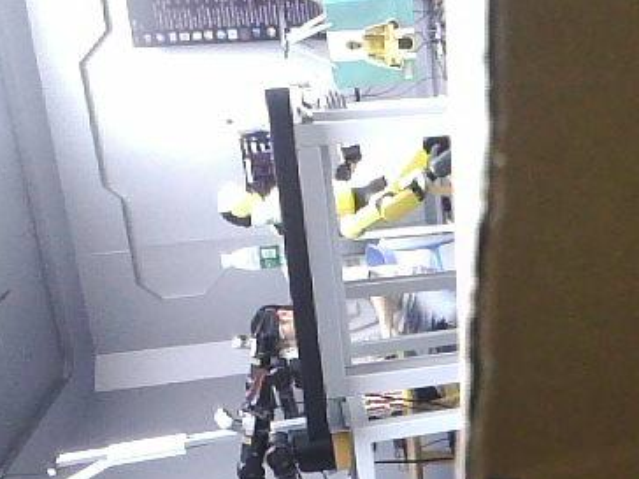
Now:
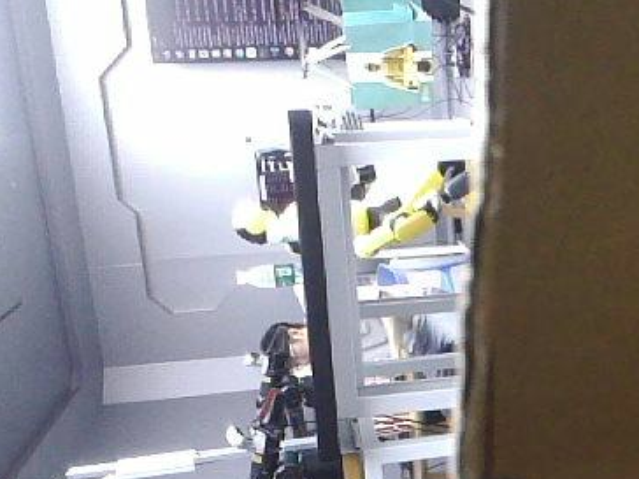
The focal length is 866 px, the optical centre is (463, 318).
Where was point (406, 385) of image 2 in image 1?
[397, 363]
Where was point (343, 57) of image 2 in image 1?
[323, 35]
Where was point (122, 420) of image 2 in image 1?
[111, 406]
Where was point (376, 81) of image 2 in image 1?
[358, 59]
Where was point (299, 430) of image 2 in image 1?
[289, 411]
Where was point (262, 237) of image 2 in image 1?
[247, 220]
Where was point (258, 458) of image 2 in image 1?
[248, 440]
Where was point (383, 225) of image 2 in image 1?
[369, 205]
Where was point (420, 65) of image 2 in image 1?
[401, 42]
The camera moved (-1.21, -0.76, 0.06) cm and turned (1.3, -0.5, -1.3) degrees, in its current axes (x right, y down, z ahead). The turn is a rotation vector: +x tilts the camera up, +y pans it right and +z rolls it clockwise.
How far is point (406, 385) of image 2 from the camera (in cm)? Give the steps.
Same point in image 1: (397, 363)
Lens distortion: small
Without the rotation = (397, 363) rotated by (-1.3, 0.5, 1.3) degrees = (403, 381)
Disparity in y = 381 - 385 = -4 px, too small to triangulate
Depth: about 207.1 cm
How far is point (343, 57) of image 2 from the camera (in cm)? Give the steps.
Same point in image 1: (323, 35)
Lens distortion: small
Without the rotation = (323, 35) rotated by (-1.3, 0.5, 1.3) degrees = (338, 54)
Disparity in x = 338 - 343 = -5 px, too small to triangulate
Depth: about 319.9 cm
